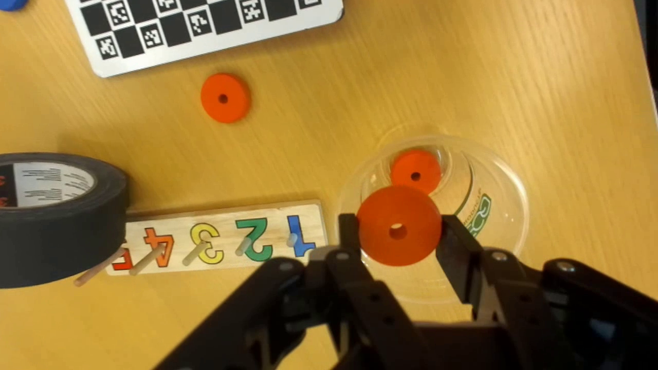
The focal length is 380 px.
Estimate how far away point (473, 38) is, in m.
0.255
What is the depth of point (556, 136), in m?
0.271
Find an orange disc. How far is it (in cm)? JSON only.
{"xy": [398, 215], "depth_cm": 16.3}
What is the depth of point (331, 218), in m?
0.319
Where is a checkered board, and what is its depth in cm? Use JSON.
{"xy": [140, 34], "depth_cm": 27.5}
